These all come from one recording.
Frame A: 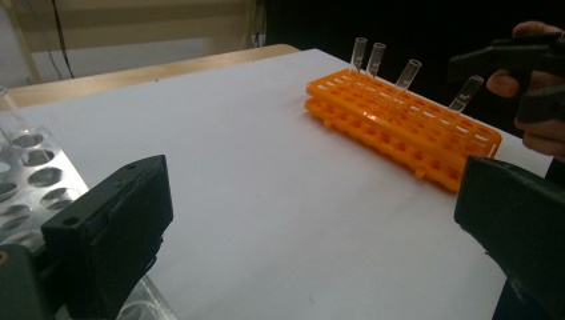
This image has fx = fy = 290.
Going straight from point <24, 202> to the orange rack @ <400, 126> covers 35.4 cm.
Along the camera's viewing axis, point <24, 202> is 16.3 cm out.
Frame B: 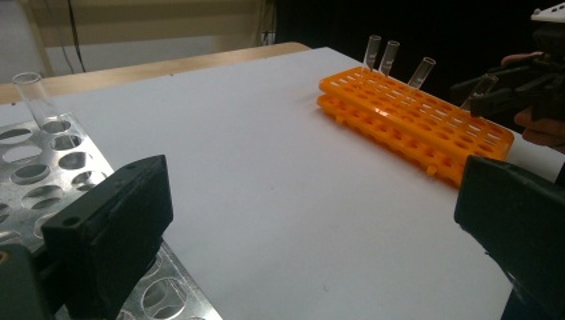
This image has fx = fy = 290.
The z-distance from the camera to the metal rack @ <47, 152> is 18.9 cm.
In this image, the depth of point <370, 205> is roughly 30.3 cm.
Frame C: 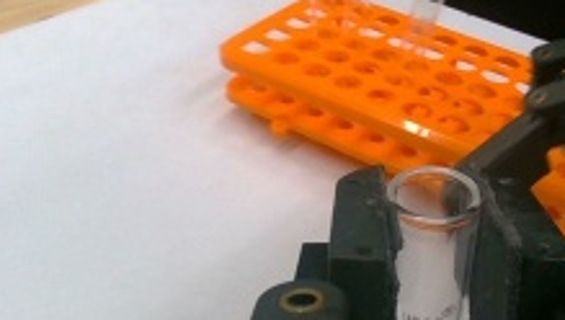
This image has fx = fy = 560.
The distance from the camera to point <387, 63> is 34.9 cm.
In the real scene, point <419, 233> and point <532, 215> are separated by 1.9 cm, point to point.
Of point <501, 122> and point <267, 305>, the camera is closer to point <267, 305>.
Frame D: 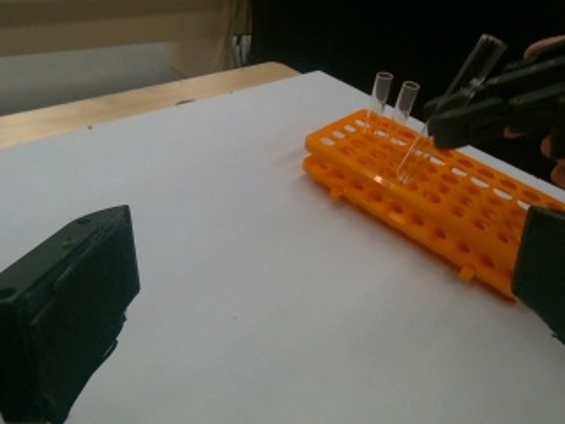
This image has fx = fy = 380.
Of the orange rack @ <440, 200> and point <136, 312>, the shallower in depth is point <136, 312>.
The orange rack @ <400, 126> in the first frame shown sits 35.4 cm from the camera.
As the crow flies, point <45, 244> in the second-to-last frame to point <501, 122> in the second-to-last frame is 25.0 cm.
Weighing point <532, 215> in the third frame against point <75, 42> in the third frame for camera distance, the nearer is point <532, 215> in the third frame.
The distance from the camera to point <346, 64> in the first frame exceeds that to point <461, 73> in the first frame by 34.3 cm.
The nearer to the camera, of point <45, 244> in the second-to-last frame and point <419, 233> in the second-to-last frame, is point <419, 233> in the second-to-last frame.
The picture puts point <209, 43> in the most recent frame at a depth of 178.6 cm.
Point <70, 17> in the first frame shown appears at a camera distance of 124.0 cm.
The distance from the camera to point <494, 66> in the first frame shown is 28.0 cm.
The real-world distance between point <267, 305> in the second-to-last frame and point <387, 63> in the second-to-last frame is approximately 29.5 cm.
